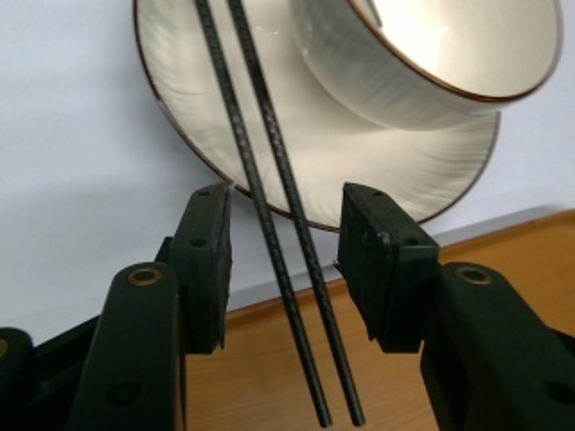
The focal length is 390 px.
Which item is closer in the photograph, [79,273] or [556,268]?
[79,273]

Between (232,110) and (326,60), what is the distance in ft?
0.135

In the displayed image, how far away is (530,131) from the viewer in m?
0.255

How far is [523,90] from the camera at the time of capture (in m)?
0.148

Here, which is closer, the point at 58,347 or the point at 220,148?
the point at 58,347

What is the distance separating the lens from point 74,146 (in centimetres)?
15.2

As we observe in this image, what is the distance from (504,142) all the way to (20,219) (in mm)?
257

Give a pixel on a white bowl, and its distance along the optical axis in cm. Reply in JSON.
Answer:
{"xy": [435, 54], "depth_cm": 19.4}

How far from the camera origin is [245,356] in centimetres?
15.3

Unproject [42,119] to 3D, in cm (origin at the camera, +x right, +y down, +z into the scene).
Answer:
(-9.9, -3.9, 15.0)

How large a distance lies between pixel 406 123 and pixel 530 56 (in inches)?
2.36

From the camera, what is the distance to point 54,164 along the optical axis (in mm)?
147

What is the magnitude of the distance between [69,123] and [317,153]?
10.9 cm

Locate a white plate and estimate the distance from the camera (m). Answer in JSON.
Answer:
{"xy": [381, 153], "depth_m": 0.199}

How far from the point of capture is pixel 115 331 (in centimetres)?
5.9

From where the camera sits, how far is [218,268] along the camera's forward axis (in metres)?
0.084

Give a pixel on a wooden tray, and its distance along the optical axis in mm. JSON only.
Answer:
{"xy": [509, 243], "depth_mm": 220}

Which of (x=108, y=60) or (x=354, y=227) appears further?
(x=108, y=60)

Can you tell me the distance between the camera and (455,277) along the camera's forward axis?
75 millimetres

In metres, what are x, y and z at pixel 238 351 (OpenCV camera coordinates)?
(-0.020, 0.054, 0.153)
